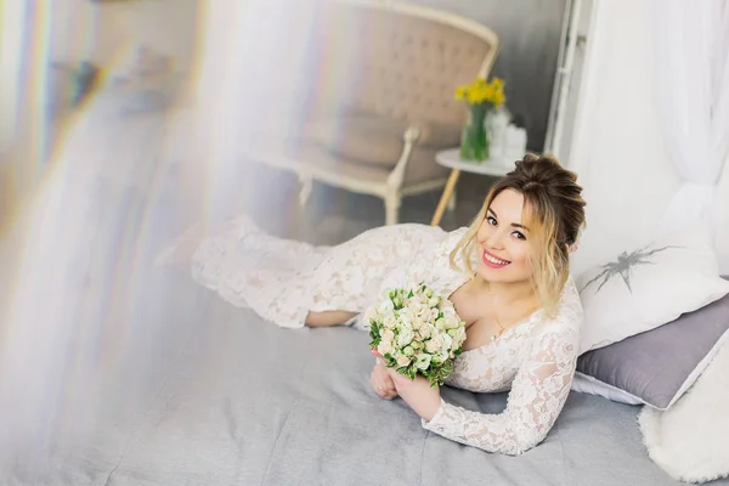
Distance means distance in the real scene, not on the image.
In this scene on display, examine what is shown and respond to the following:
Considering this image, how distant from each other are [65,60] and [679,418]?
152 cm

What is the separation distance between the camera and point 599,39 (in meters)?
2.51

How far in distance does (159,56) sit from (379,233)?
80 centimetres

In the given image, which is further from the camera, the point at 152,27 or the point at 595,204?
the point at 595,204

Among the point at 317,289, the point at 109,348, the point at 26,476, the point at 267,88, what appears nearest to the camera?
the point at 26,476

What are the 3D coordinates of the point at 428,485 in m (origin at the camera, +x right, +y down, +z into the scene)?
(0.13, 0.48, 1.58)

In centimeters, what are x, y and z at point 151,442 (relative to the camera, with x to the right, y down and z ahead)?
(-43, 40, 159)

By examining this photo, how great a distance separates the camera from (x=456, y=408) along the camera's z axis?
174cm

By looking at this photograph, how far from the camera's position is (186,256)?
7.09 ft

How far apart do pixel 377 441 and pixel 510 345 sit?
1.25ft

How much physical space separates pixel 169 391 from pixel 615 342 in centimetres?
108

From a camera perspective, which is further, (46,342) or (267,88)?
(267,88)

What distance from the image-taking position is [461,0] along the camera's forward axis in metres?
3.26

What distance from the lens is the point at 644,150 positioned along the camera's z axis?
2.54 meters

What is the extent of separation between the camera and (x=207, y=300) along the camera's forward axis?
2.25 metres

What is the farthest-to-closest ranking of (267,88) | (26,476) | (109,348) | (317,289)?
(267,88)
(317,289)
(109,348)
(26,476)

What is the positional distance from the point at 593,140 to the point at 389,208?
101 cm

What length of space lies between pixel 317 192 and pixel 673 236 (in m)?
1.55

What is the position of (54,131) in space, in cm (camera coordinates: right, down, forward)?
(-60, -22, 155)

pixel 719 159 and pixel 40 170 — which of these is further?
pixel 719 159

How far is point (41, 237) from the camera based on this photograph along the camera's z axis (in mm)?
1550

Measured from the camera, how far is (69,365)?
5.40ft

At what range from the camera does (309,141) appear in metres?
3.24
